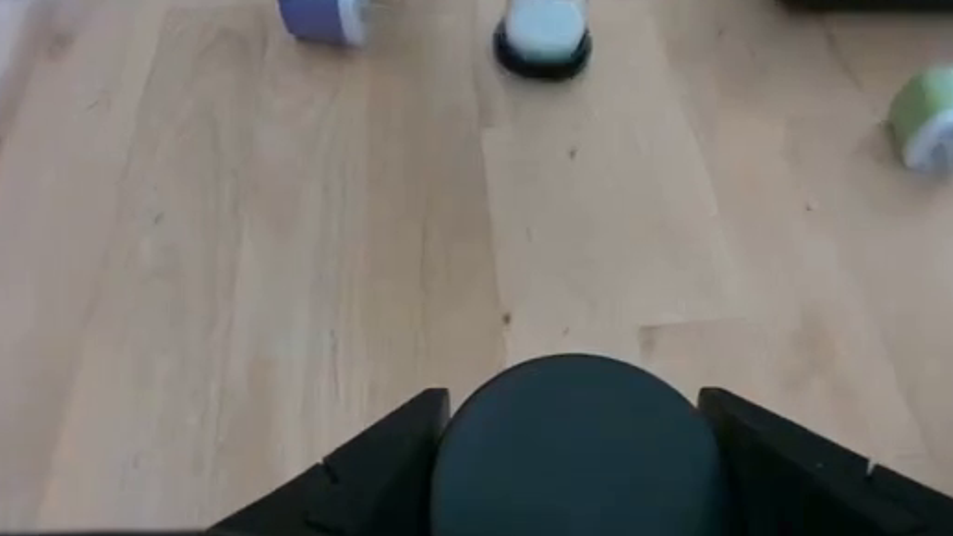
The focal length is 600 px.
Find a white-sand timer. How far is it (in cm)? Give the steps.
Position in the image: (545, 28)
Opposite edges: (497, 26), (588, 26)
Size in the image = 588 - 497 = 91 px
Real size ~ 4.1 cm
Distance from the camera = focal length * real size / size in the image = 600 * 4.1 / 91 = 27.0 cm
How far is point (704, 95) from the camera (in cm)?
27.7
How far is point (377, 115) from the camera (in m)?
0.26
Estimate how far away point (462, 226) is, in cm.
23.0
